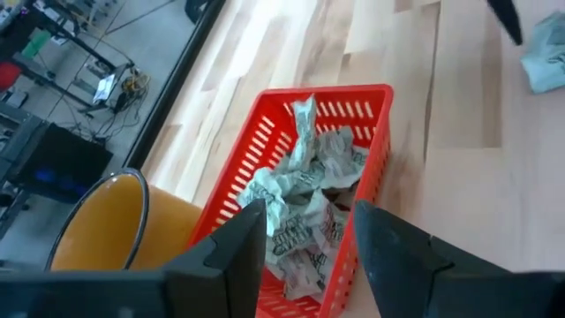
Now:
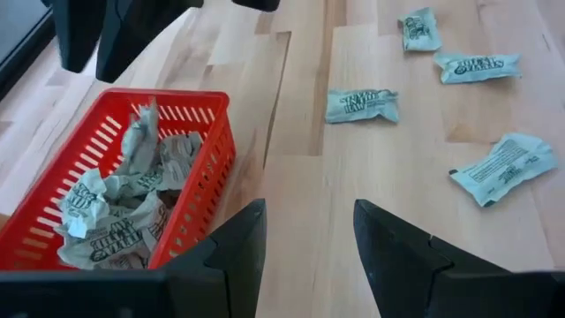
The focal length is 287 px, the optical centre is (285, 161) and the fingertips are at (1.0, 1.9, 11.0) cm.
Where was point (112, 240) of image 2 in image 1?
[288, 236]
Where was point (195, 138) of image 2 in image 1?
[346, 133]
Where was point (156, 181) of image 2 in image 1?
[316, 178]
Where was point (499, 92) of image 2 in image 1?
out of view
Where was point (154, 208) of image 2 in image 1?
[322, 207]
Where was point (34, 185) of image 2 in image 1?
[217, 183]
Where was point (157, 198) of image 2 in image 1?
[323, 197]
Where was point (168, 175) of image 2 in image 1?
[329, 172]
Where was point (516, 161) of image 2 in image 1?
out of view
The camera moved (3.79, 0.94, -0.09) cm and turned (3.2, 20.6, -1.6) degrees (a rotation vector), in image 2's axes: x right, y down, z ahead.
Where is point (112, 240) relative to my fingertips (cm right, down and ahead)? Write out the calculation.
In image 1: (288, 236)
Lens distortion: small
Corrected for the turn = (288, 236) rotated by (-3.2, -20.6, 1.6) degrees = (177, 258)
Parallax in x = 177 − 112 = 65 px
Pixels from centre = 177 − 285 = -108 px
Depth = (focal length × move right − pixels from centre × move ahead) / parallax = (287 × 3.79 − (-108) × (-0.09)) / 65 = (1087.73 − 9.72) / 65 = 1078.01 / 65 = 16.6 cm
Right of the camera = (x − centre x) × depth / focal length = (112 − 285) × 16.6 / 287 = -10.0 cm
Down from the camera = (y − centre y) × depth / focal length = (240 − 161) × 16.6 / 287 = 4.6 cm
From the fingertips = (right, down, depth) − fingertips = (-10.0, 4.6, 16.6) − (1.0, 1.9, 11.0) = (-11.0, 2.7, 5.6) cm
Between the fingers? no
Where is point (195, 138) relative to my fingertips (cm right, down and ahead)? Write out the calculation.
In image 1: (346, 133)
Lens distortion: small
Corrected for the turn = (346, 133) rotated by (-3.2, -20.6, 1.6) degrees = (242, 150)
Parallax in x = 242 − 195 = 47 px
Pixels from centre = 242 − 285 = -43 px
Depth = (focal length × move right − pixels from centre × move ahead) / parallax = (287 × 3.79 − (-43) × (-0.09)) / 47 = (1087.73 − 3.87) / 47 = 1083.86 / 47 = 23.1 cm
Right of the camera = (x − centre x) × depth / focal length = (195 − 285) × 23.1 / 287 = -7.2 cm
Down from the camera = (y − centre y) × depth / focal length = (138 − 161) × 23.1 / 287 = -1.9 cm
From the fingertips = (right, down, depth) − fingertips = (-7.2, -1.9, 23.1) − (1.0, 1.9, 11.0) = (-8.2, -3.8, 12.1) cm
Between the fingers? no
